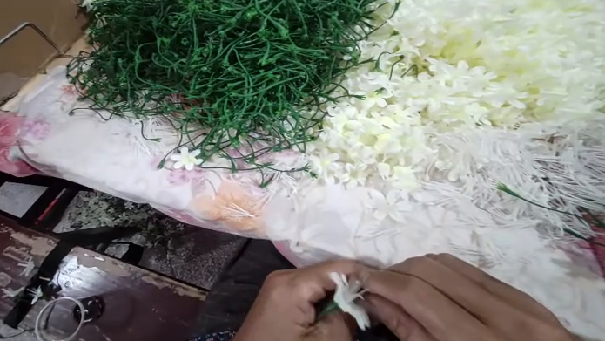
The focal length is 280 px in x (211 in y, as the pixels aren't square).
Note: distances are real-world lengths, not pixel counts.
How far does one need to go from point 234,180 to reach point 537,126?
0.26 metres

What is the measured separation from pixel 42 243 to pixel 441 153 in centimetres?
68.6

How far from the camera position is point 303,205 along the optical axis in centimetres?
26.3

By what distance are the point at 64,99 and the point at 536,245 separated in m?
0.49

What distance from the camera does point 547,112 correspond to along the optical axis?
11.70 inches

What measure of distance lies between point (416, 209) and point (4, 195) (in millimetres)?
1585

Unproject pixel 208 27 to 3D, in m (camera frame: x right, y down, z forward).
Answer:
(-0.090, -0.188, 0.234)

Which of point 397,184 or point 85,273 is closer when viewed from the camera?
point 397,184

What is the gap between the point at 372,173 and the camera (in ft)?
0.94

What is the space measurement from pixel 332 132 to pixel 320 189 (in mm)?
70

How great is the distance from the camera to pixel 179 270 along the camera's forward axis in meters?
1.00

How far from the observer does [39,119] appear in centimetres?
25.7

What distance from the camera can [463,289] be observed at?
17.4 cm

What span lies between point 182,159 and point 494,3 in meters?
0.32

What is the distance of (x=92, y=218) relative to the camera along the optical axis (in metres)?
0.86

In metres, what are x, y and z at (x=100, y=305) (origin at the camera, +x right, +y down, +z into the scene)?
(-0.336, 0.299, 0.458)

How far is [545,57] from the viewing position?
0.27 m

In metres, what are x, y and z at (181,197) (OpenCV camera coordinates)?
(-0.115, 0.036, 0.256)

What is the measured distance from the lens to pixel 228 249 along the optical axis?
101.6 centimetres

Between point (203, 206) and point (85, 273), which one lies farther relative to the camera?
point (85, 273)
